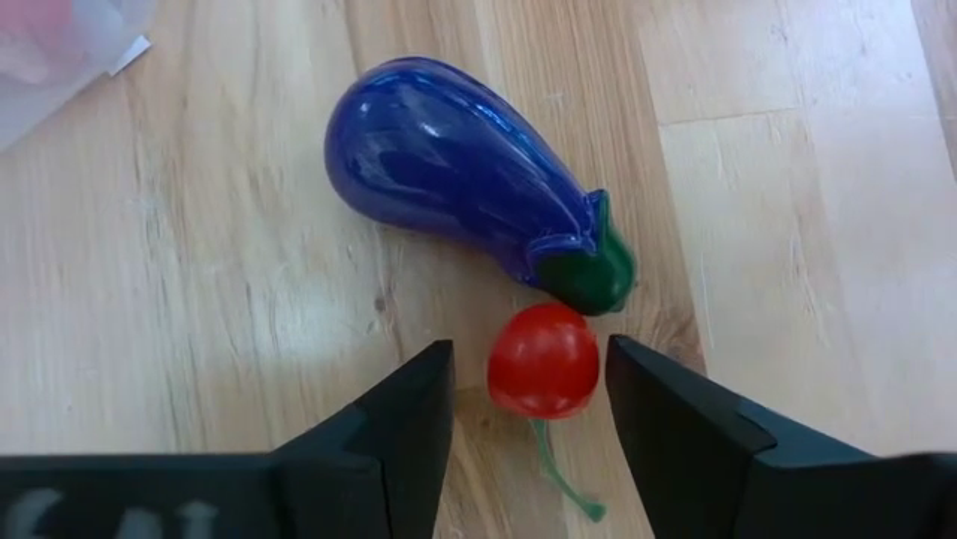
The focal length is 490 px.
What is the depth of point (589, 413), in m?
0.12
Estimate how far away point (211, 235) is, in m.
0.12
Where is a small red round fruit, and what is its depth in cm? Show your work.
Pixel: (543, 364)
Endpoints: (543, 304), (543, 418)
Size in pixels = 418 - 304 = 114 px
Real size ≈ 2.4 cm
Depth = focal length × real size / size in pixels = 490 × 2.4 / 114 = 10.3 cm
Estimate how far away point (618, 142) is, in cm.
13.0
